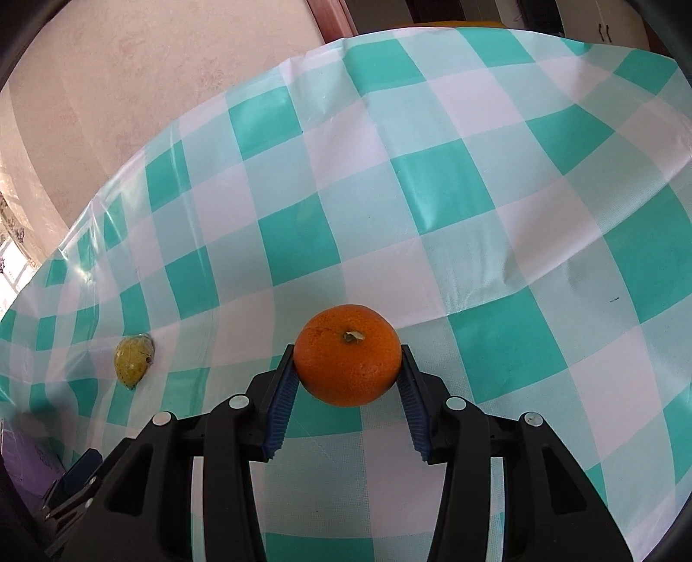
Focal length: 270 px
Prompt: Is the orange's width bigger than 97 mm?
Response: nope

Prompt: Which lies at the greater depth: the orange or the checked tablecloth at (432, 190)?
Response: checked tablecloth

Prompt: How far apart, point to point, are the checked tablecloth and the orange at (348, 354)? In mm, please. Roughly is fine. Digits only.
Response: 125

